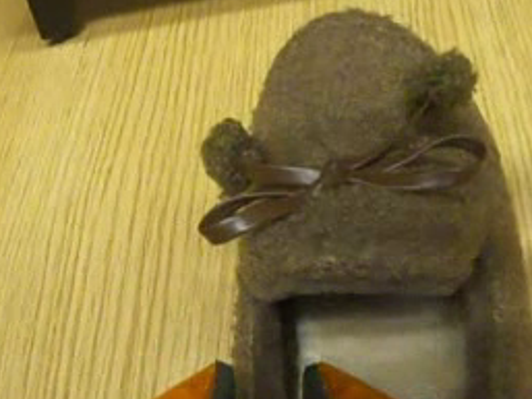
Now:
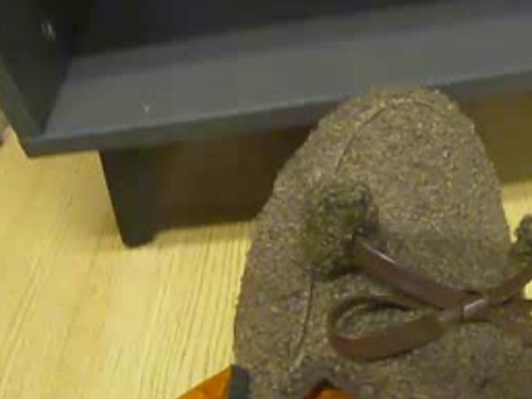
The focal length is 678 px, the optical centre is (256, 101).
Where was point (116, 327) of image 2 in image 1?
[28, 144]
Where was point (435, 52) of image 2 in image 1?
out of view
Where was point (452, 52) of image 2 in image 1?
out of view
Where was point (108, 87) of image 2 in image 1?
out of view
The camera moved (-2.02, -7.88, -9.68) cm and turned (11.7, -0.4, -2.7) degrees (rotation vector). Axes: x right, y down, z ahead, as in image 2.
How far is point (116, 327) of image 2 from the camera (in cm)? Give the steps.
Same point in image 1: (28, 144)
Lens distortion: too large to triangulate
Estimated depth ~ 38.2 cm
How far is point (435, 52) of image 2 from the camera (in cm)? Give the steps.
Same point in image 1: out of view, so can't triangulate
Estimated depth ~ 35.3 cm
